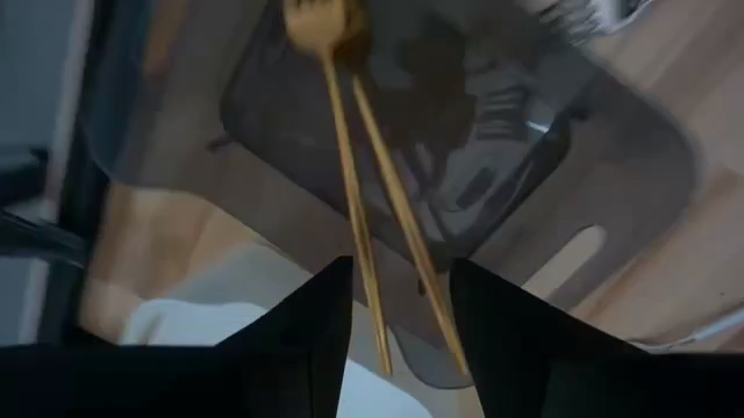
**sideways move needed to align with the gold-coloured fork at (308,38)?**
41 millimeters to the left

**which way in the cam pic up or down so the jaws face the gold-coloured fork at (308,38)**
Up

